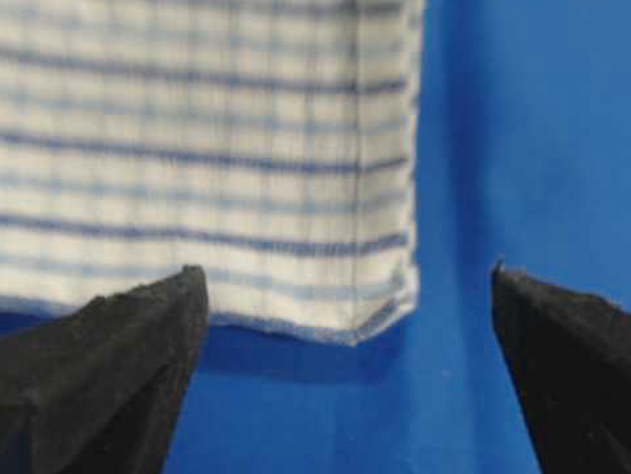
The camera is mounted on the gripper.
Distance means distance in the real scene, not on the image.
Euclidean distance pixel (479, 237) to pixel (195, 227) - 3.7 inches
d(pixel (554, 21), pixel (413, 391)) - 5.7 inches
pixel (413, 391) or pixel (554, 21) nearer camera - Pixel (413, 391)
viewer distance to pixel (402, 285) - 10.6 inches
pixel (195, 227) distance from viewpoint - 10.8 inches
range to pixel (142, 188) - 10.9 inches
